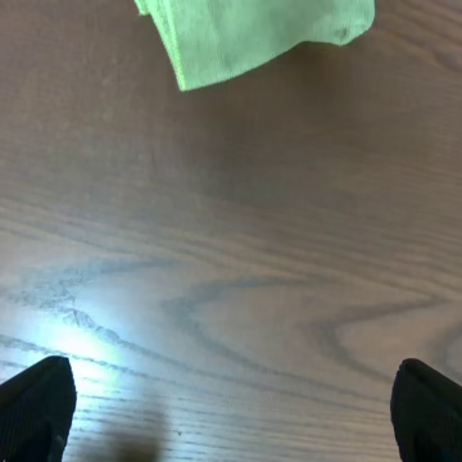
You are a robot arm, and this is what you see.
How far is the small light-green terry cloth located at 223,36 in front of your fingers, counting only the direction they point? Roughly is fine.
Roughly 0.25 meters ahead of the tips.

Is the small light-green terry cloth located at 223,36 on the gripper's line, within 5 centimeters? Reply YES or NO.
NO.

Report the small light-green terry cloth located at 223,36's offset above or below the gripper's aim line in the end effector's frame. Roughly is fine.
Go 0.07 meters up.

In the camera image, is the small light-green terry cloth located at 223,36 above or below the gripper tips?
The small light-green terry cloth located at 223,36 appears above the gripper tips in the camera image.

